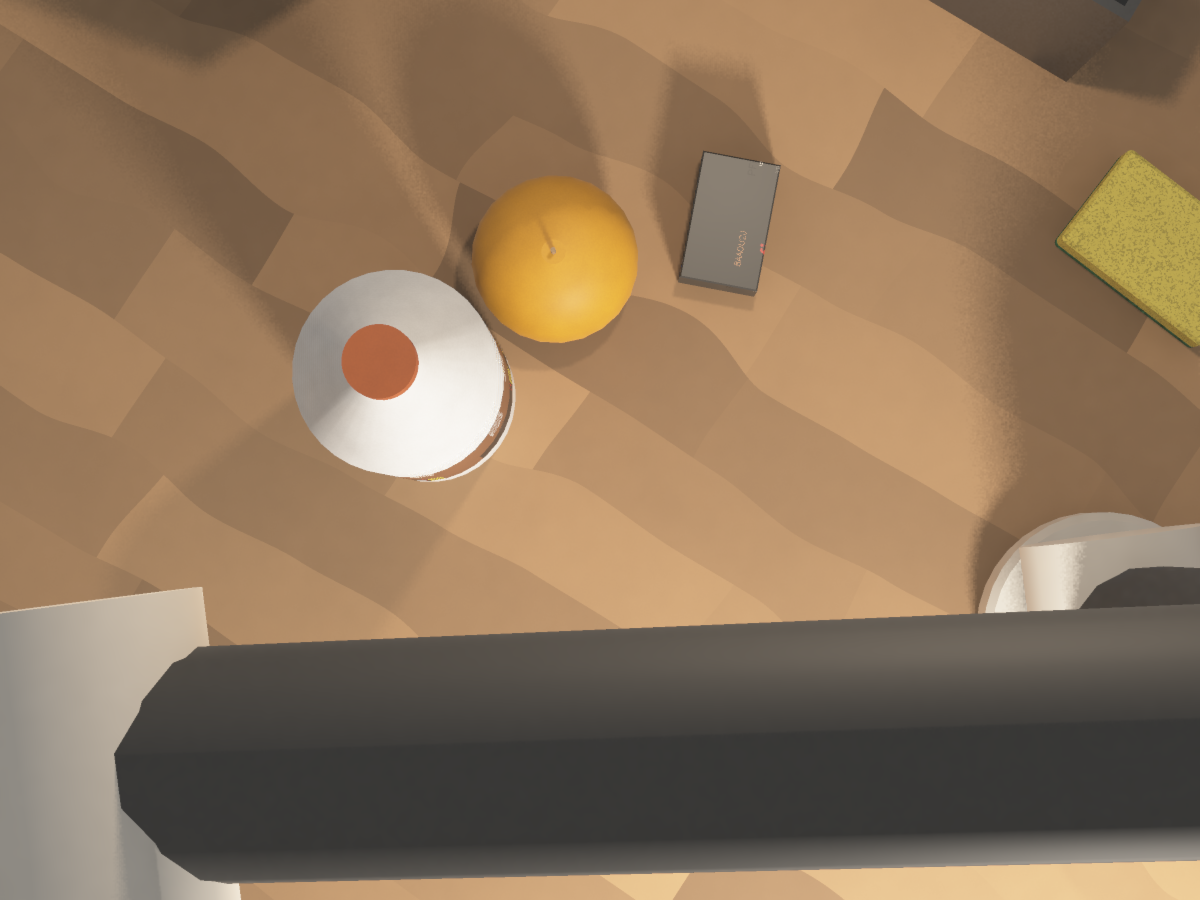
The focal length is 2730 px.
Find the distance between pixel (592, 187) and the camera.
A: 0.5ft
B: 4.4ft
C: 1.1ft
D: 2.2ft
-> B
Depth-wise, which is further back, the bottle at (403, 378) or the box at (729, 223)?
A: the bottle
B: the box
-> B
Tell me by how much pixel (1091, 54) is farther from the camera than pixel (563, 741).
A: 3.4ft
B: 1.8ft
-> B
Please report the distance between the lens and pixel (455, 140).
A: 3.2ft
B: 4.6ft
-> B
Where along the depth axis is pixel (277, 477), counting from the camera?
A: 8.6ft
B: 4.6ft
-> B
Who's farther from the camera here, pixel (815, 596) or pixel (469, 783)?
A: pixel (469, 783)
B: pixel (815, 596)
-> B
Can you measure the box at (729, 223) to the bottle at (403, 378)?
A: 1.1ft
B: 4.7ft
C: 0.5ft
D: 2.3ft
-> A
